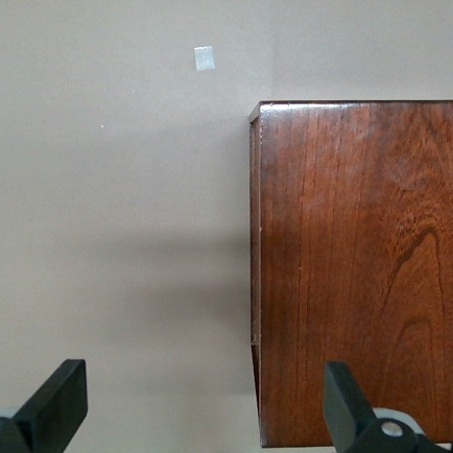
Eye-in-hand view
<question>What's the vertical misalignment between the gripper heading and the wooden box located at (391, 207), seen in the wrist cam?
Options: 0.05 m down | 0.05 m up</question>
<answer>0.05 m up</answer>
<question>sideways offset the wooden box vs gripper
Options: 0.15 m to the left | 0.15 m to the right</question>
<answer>0.15 m to the right</answer>
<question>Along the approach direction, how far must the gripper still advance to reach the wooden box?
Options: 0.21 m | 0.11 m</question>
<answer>0.21 m</answer>
